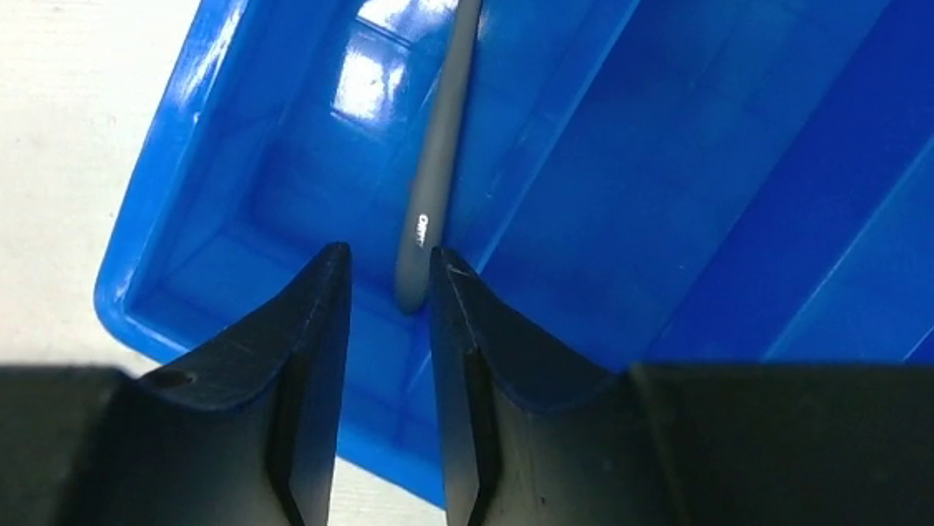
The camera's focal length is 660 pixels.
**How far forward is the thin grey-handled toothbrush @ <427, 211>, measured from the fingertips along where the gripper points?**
Approximately 0.060 m.

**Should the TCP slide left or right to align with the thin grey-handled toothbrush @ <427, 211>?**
Looks like right.

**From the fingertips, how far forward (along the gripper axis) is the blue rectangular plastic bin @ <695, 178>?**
0.066 m along the approach axis.

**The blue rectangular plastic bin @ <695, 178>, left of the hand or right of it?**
Right, no doubt.

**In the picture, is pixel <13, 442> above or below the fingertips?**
Pixel <13, 442> appears below the fingertips in the picture.

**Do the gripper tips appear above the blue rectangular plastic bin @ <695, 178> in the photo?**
No.

